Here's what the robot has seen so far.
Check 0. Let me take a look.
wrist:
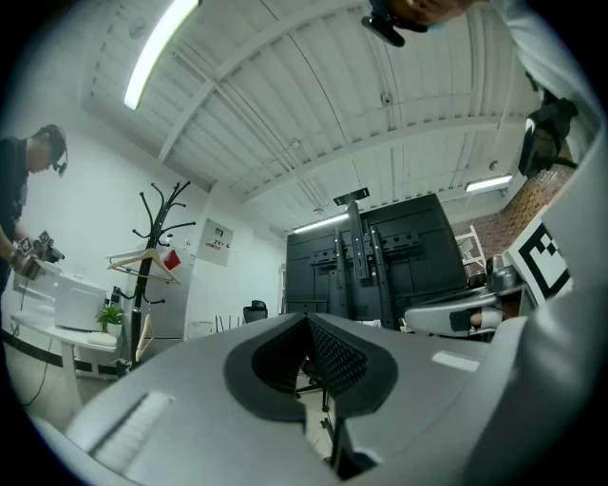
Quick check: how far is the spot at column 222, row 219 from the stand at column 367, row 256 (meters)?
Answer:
Close to 2.09 m.
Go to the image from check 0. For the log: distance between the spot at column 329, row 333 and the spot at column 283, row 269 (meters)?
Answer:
I get 3.26 m.
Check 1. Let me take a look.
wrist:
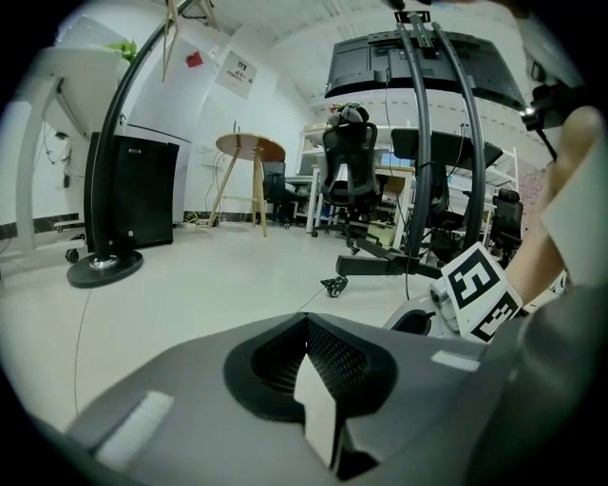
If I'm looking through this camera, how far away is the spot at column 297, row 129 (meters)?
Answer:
Maybe 2.38 m.
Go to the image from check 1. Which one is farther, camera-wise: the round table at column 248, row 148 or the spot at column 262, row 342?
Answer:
Looks like the round table at column 248, row 148.
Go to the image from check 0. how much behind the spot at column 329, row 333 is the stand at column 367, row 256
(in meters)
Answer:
Roughly 0.66 m.
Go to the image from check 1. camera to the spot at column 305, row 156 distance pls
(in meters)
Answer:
Depth: 2.60 m.
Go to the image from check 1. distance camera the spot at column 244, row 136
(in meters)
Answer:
The camera is 0.80 m from the spot at column 244, row 136.
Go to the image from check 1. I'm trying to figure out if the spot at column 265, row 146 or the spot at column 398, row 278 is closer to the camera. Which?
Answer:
It's the spot at column 398, row 278.
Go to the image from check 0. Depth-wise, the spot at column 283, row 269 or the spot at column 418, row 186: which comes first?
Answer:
That would be the spot at column 418, row 186.
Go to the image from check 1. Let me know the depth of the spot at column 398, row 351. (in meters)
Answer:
Around 0.04 m.
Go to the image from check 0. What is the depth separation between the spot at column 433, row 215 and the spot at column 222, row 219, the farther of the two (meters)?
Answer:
Depth difference is 1.37 m.
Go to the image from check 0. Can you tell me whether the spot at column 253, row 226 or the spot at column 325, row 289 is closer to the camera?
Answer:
The spot at column 325, row 289, it seems.
